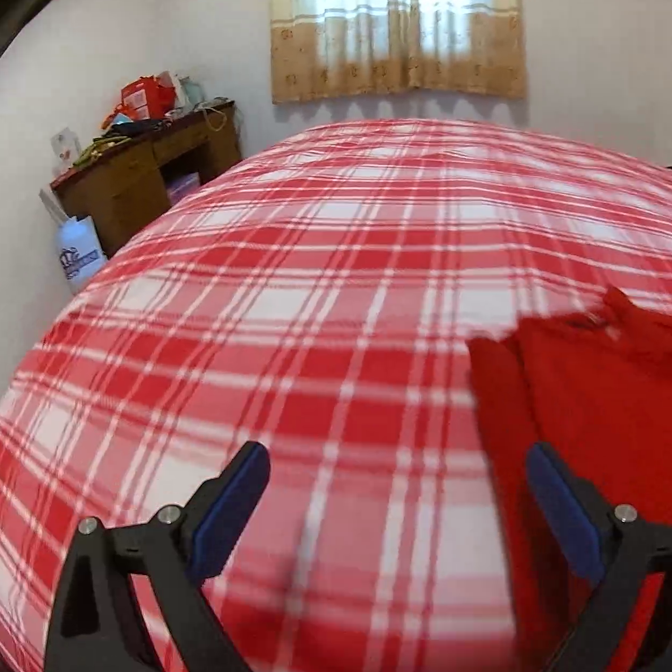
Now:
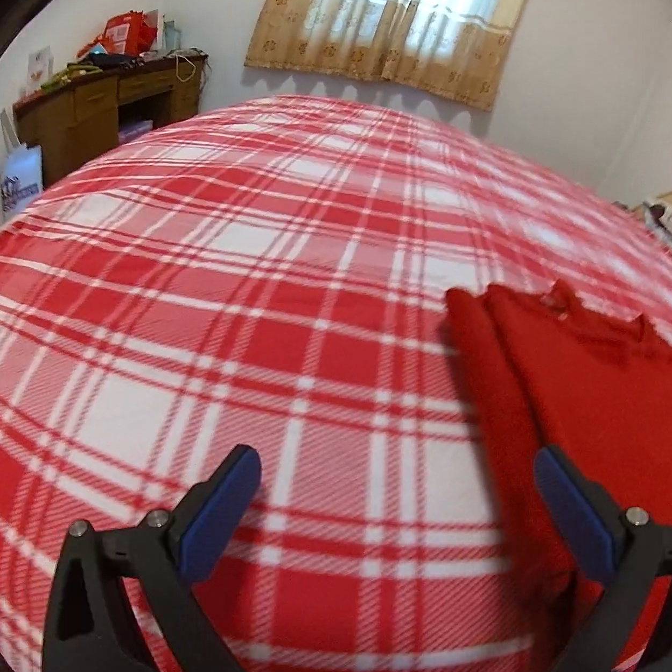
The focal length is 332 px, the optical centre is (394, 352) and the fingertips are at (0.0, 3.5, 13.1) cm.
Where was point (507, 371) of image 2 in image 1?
[535, 415]
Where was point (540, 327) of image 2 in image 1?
[578, 354]
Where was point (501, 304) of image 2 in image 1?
[528, 340]
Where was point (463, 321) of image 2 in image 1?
[485, 370]
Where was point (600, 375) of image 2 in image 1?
[651, 399]
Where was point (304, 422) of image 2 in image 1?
[328, 489]
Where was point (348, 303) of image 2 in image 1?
[375, 361]
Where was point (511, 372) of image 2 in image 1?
[540, 415]
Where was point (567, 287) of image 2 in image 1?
[615, 294]
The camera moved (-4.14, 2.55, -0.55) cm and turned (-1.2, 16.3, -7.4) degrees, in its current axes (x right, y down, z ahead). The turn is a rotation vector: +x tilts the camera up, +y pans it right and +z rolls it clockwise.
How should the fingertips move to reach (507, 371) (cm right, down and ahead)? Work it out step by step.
Match in image 1: (535, 415)
Lens distortion: small
Without the rotation = (535, 415) rotated by (1.2, -16.3, 7.4) degrees = (425, 414)
Parallax in x = 425 − 507 = -82 px
Pixels from centre = 425 − 394 = 31 px
Depth = (focal length × move right − pixels from centre × move ahead) / parallax = (332 × (-4.14) − 31 × (-0.55)) / (-82) = (-1374.48 − (-17.05)) / (-82) = -1357.43 / (-82) = 16.6 cm
Right of the camera ≈ 5.9 cm
Down from the camera ≈ 1.0 cm
Offset = (right, down, depth) − fingertips = (5.9, 1.0, 16.6) − (0.0, 3.5, 13.1) = (5.9, -2.5, 3.5) cm
If I closed now, would that point be between the fingertips? no
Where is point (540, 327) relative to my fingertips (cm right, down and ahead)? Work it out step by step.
Match in image 1: (578, 354)
Lens distortion: too large to triangulate
Estimated depth ≈ 20.8 cm
Right of the camera ≈ 9.9 cm
Down from the camera ≈ -1.7 cm
Offset = (right, down, depth) − fingertips = (9.9, -1.7, 20.8) − (0.0, 3.5, 13.1) = (9.9, -5.2, 7.7) cm
If I closed now, would that point be between the fingertips? no
